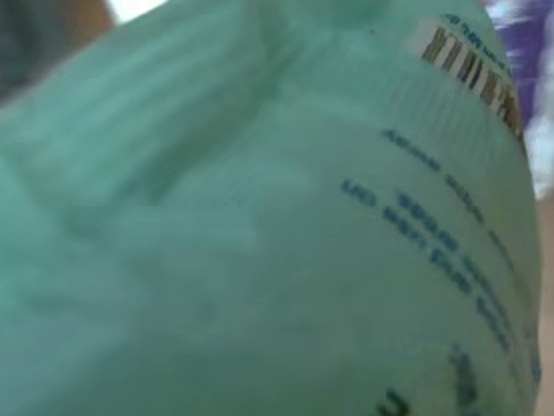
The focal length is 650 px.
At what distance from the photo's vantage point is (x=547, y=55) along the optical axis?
15.3 centimetres

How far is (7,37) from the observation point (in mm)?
552

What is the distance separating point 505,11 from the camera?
141 mm

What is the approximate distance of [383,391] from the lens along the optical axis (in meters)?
0.063

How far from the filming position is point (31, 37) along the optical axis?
0.565 metres
